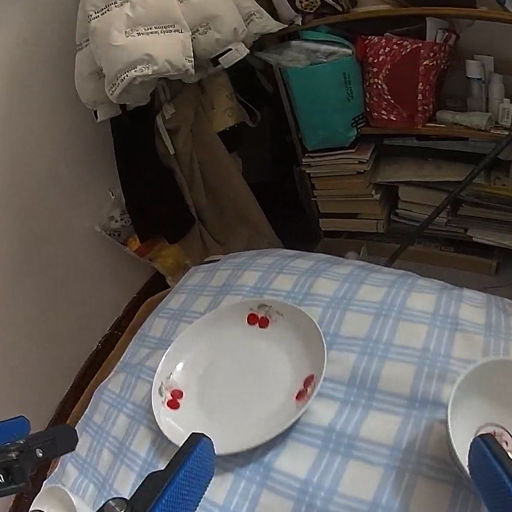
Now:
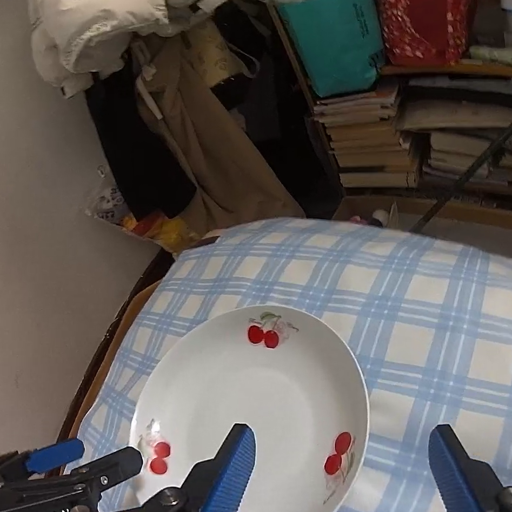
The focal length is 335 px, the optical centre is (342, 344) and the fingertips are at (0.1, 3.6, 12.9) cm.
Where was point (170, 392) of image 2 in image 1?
[187, 355]
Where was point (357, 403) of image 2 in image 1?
[319, 359]
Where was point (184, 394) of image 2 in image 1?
[196, 358]
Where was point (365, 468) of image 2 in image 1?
[321, 397]
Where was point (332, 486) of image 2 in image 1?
[300, 406]
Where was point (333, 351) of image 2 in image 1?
[307, 328]
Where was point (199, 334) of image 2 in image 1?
[212, 317]
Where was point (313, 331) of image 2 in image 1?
[294, 316]
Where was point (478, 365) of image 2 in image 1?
[400, 336]
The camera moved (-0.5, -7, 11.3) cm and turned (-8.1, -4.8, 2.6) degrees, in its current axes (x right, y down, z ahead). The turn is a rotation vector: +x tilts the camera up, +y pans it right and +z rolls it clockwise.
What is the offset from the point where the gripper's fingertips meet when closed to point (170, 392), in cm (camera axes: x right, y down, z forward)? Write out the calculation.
Match in image 1: (187, 355)
Lens distortion: large, but it has little effect on this depth
Corrected for the turn = (187, 355) rotated by (8.1, 4.8, -2.6) degrees = (219, 314)
Disparity in y = 314 - 392 = -78 px
Pixels from centre = 314 - 344 = -30 px
Depth = (focal length * move down - pixels from centre * move ahead) / disparity = (335 * (-7) - (-30) * 11.3) / (-78) = (-2345 - (-339)) / (-78) = -2006 / (-78) = 25.7 cm
Right of the camera ~ -14.7 cm
Down from the camera ~ 4.1 cm
From the fingertips = (right, down, depth) - fingertips = (-14.7, 4.1, 25.7) - (0.1, 3.6, 12.9) = (-14.8, 0.5, 12.8) cm
Would closing now pinch that exact spot? no
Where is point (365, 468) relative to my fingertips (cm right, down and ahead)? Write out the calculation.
Match in image 1: (321, 397)
Lens distortion: small
Corrected for the turn = (321, 397) rotated by (8.1, 4.8, -2.6) degrees = (351, 349)
Disparity in y = 349 - 468 = -119 px
Pixels from centre = 349 - 344 = 5 px
Depth = (focal length * move down - pixels from centre * move ahead) / disparity = (335 * (-7) - 5 * 11.3) / (-119) = (-2345 - 56.5) / (-119) = -2401.5 / (-119) = 20.2 cm
Right of the camera ~ 1.5 cm
Down from the camera ~ 7.9 cm
From the fingertips = (right, down, depth) - fingertips = (1.5, 7.9, 20.2) - (0.1, 3.6, 12.9) = (1.4, 4.3, 7.3) cm
Would closing now pinch that exact spot? no
